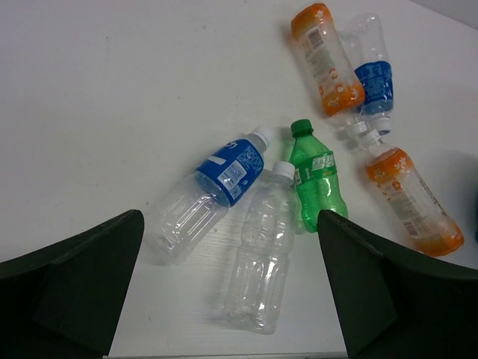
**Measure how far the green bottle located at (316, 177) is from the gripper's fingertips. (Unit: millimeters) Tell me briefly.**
Looks like 257 mm.

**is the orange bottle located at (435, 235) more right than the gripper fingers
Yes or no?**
Yes.

